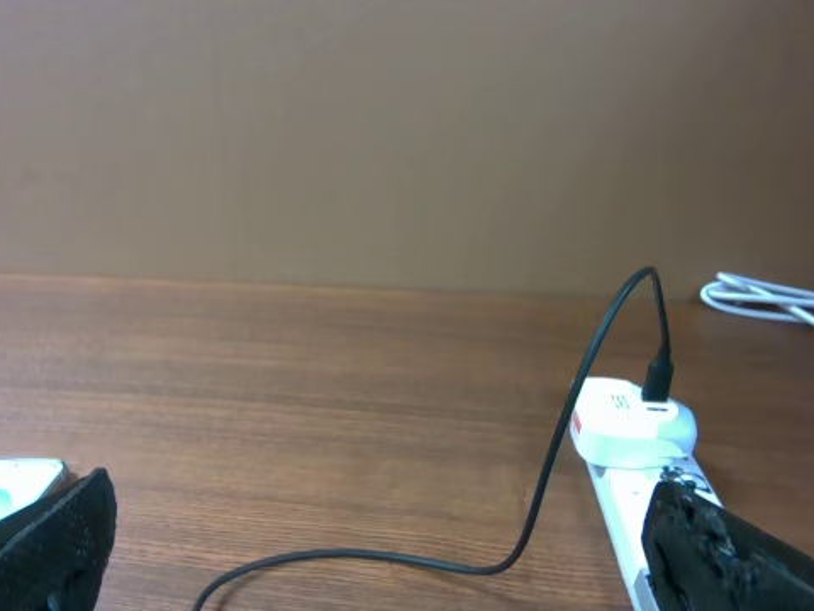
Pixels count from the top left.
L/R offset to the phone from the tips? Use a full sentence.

The sideways correction needed to align the end effector with the phone is 240 millimetres left.

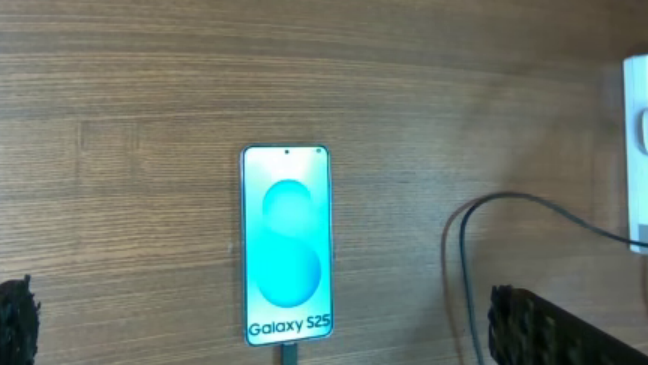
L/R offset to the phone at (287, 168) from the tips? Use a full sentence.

The sideways correction needed to align the end effector with the phone is 11 millimetres right.

